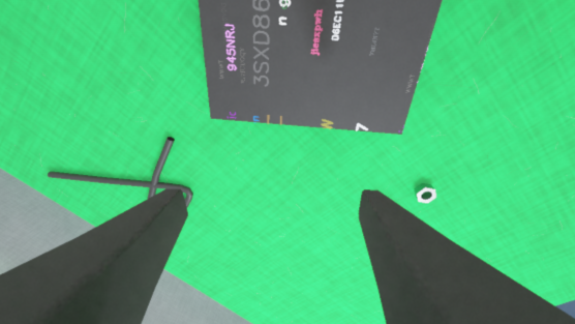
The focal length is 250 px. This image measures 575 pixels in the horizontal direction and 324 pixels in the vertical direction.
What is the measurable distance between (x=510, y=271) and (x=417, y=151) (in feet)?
0.673

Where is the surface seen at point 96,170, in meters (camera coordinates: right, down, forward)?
(-0.198, 0.009, 0.259)

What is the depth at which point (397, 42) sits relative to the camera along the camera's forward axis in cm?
14.4

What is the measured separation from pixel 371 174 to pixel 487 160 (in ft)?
0.330

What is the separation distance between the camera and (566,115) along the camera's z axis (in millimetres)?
192

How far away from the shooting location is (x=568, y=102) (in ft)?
0.615

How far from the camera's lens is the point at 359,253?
0.286 metres

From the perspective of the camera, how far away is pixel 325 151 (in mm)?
226

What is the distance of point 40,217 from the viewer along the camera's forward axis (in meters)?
0.382

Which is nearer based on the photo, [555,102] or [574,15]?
[574,15]

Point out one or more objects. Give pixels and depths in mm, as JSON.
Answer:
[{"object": "nut", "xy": [425, 196], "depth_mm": 237}]

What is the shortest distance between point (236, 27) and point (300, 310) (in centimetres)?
35.7

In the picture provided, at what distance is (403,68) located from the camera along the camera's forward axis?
0.150 meters

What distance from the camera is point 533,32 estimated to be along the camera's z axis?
6.60 inches

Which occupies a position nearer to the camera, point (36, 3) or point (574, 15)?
point (574, 15)

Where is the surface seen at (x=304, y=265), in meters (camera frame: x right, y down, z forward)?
(0.021, 0.127, 0.304)

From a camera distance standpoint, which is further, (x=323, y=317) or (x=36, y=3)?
(x=323, y=317)

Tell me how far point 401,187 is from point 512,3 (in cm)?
15.7
